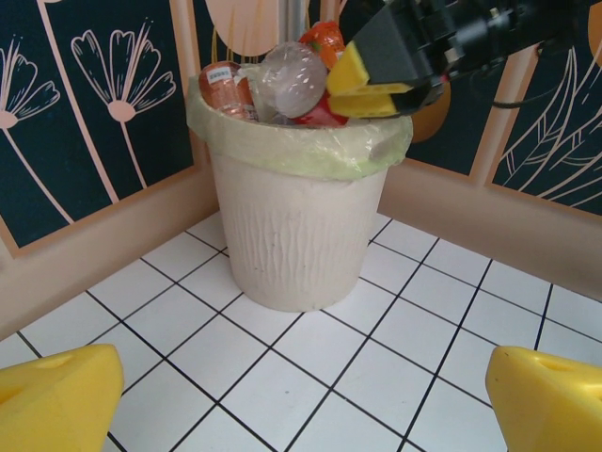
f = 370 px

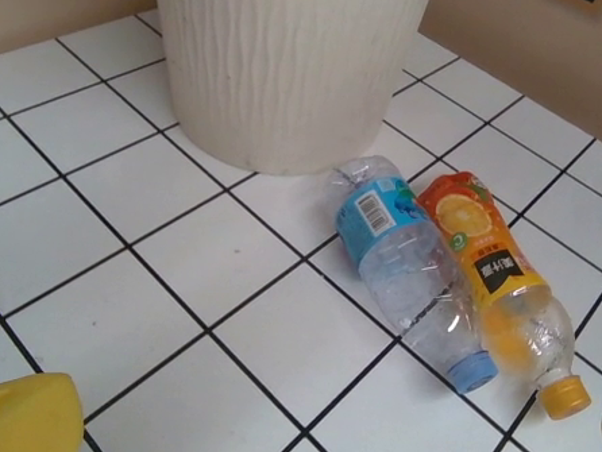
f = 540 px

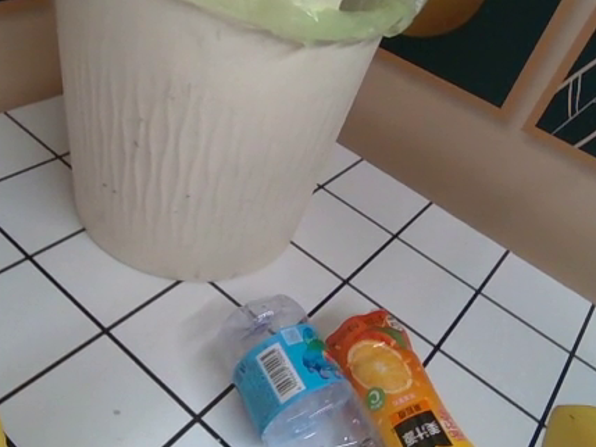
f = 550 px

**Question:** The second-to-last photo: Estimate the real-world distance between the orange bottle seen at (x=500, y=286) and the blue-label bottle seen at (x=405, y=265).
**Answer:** 2.8 inches

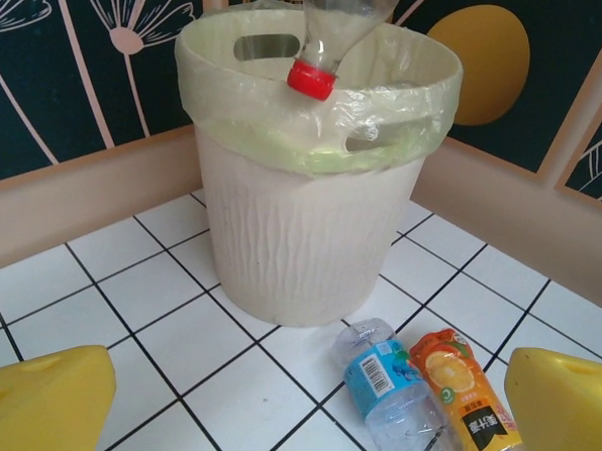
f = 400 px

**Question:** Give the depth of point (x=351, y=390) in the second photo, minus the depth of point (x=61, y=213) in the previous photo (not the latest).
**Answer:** -4.6 inches

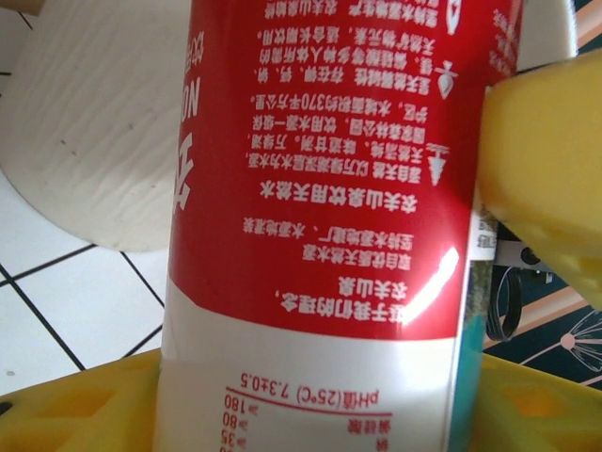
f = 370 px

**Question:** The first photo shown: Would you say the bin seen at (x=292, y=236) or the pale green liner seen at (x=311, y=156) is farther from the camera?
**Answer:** The bin

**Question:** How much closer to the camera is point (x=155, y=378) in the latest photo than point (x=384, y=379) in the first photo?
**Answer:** 16.0 inches

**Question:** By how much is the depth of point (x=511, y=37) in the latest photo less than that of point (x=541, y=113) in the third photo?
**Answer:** 21.8 inches

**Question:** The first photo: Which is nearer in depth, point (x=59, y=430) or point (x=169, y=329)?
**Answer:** Point (x=59, y=430)

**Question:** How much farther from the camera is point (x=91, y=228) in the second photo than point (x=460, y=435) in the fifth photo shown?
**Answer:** 14.9 inches

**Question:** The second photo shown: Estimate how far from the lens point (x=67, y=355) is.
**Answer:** 14.6 inches

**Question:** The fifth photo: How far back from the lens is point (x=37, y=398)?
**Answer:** 2.5 inches

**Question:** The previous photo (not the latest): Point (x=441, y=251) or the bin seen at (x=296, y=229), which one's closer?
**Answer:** The bin seen at (x=296, y=229)

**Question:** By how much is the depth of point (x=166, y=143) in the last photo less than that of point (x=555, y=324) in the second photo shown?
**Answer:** 3.9 inches

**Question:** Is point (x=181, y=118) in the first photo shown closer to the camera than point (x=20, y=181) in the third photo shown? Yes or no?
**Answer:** No

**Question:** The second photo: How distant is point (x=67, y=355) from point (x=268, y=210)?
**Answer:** 7.6 inches

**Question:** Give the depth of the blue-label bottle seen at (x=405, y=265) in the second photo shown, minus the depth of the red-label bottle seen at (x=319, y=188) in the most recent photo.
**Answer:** 13.1 inches

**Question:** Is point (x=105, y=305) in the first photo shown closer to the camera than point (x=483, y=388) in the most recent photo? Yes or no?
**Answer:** No

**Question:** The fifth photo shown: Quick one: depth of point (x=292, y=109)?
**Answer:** 2.0 inches

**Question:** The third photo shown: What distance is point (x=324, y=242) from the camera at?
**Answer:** 21.9 inches

